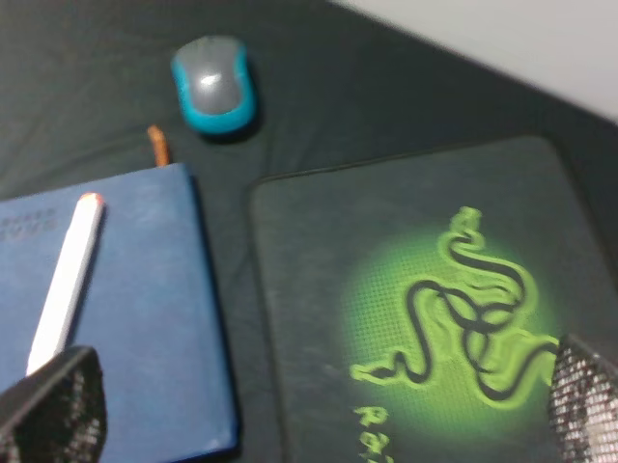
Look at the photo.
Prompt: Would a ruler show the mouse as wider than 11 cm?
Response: no

